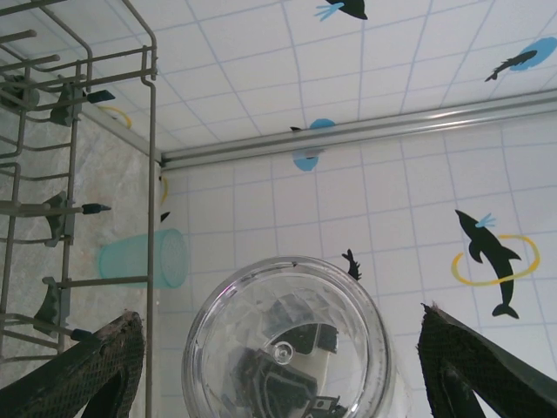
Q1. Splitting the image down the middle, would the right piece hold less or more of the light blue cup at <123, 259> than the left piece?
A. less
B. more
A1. A

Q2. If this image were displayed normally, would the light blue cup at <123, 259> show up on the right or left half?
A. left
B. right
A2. A

